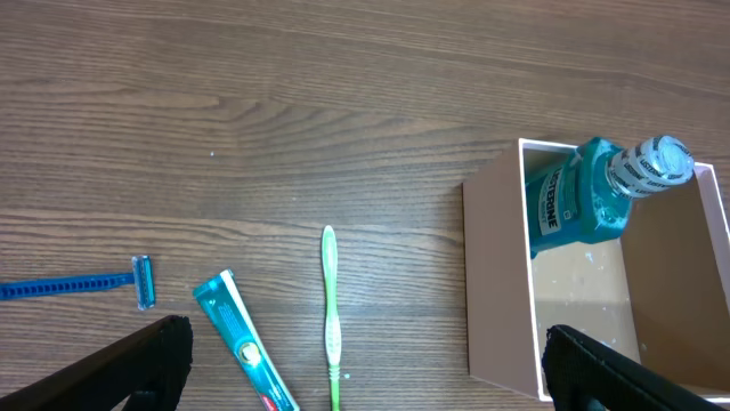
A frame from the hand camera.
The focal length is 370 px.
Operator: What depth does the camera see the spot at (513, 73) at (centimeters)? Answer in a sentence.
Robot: Relative to the camera, the spot at (513, 73) sits at a depth of 44.0 centimeters.
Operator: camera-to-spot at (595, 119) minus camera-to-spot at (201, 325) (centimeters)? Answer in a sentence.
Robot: In this image, the spot at (595, 119) is behind the spot at (201, 325) by roughly 14.2 centimeters.
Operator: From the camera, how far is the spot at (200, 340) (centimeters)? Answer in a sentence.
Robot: The distance from the camera to the spot at (200, 340) is 29.8 centimeters.
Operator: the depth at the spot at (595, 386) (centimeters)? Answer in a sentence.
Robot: Relative to the camera, the spot at (595, 386) sits at a depth of 7.5 centimeters.
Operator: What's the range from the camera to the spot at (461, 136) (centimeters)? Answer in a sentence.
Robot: The distance from the camera to the spot at (461, 136) is 40.1 centimeters.
